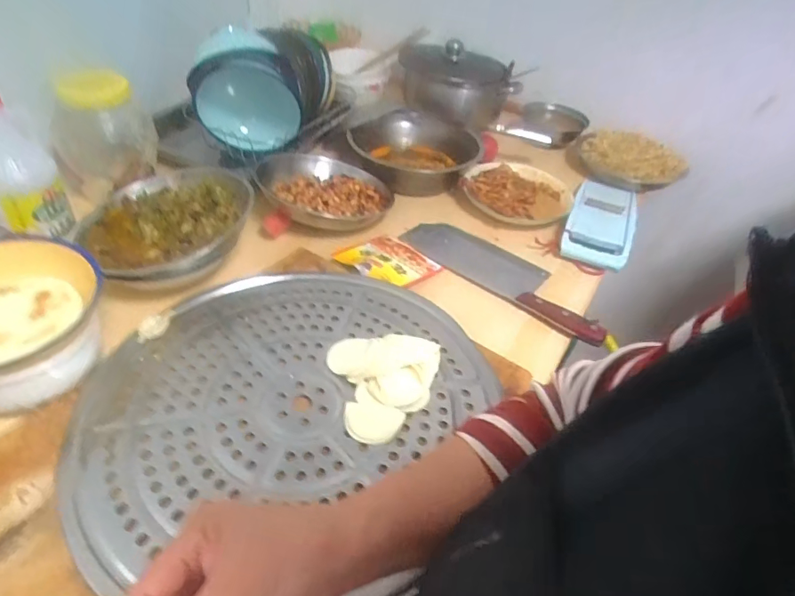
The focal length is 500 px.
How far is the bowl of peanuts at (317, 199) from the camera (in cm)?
80.0
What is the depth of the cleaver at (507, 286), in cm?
73.0
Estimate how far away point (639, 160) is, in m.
0.960
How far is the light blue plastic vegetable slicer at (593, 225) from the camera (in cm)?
85.3
